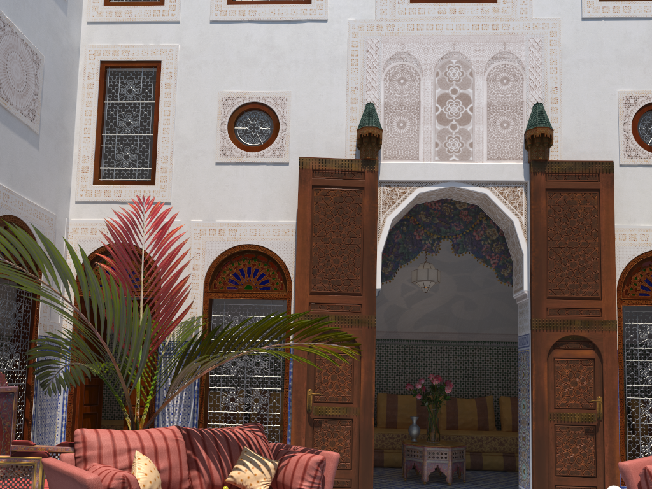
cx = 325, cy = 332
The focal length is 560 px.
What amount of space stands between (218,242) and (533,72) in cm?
262

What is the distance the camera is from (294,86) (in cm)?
417

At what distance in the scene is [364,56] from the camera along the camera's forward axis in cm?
416

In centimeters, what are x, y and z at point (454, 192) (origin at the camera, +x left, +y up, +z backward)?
(-96, 104, -415)

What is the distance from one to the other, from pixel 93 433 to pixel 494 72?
12.0ft

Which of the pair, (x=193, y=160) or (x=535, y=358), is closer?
(x=535, y=358)

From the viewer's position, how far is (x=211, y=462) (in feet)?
9.64

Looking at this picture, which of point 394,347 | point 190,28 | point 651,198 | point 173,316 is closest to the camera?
point 173,316

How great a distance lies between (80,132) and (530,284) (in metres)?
3.51

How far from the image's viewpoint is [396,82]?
413cm

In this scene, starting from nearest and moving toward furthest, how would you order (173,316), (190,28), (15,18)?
1. (173,316)
2. (15,18)
3. (190,28)

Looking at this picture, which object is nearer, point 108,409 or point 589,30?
point 589,30

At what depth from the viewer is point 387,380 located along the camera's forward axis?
6237 millimetres

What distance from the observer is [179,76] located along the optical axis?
4.22 meters

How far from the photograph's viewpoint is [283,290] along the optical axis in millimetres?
4059

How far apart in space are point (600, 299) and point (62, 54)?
4.20 m

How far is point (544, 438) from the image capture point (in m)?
3.80

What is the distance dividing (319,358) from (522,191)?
6.19 feet

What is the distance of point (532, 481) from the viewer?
3.79m

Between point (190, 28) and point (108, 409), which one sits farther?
point (108, 409)

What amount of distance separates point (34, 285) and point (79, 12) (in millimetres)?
2695

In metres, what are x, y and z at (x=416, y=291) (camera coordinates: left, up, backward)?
(-1.03, 0.47, -6.31)

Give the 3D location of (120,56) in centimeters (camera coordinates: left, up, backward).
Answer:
(157, 210, -425)
